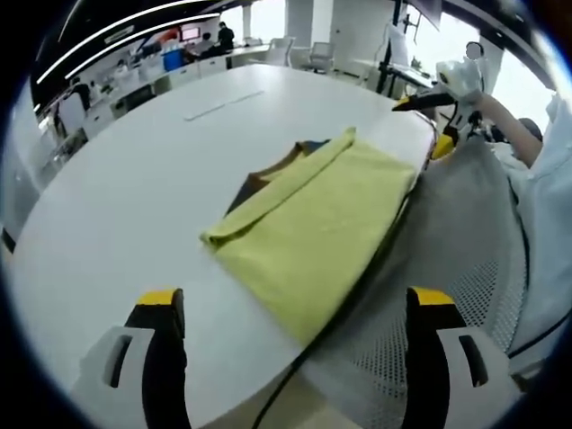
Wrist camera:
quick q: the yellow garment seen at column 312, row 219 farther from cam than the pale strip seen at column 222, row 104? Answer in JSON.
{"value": false}
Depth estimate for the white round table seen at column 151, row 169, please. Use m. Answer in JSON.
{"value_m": 0.330}
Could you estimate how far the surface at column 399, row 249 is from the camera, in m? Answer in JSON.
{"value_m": 0.230}
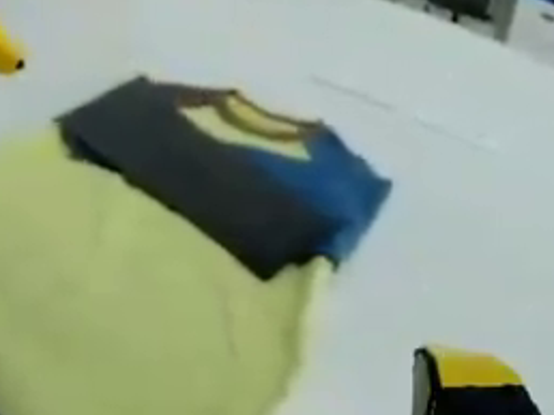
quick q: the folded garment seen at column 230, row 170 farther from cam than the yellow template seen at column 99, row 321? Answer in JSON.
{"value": true}
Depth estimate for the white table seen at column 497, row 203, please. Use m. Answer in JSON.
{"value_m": 0.493}
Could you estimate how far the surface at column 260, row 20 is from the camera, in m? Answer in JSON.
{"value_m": 0.819}
